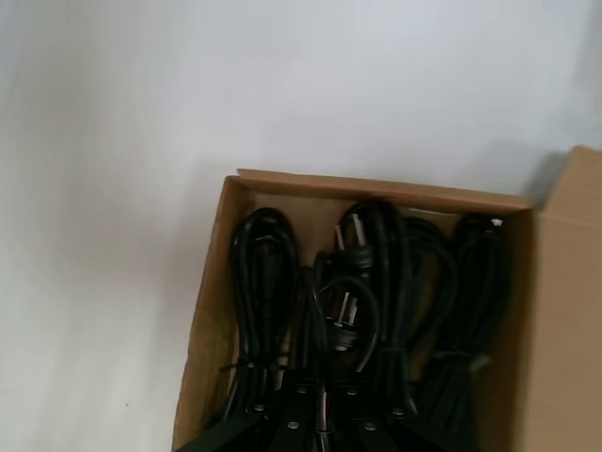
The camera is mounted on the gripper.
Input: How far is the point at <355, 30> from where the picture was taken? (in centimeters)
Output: 27.8
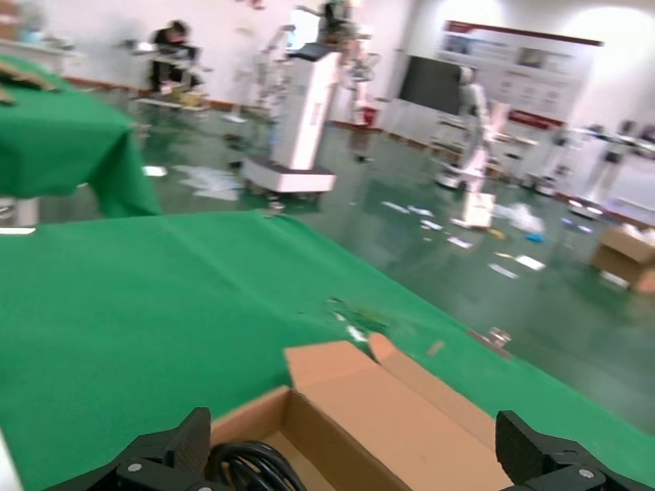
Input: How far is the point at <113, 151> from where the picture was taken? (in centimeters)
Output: 122.0
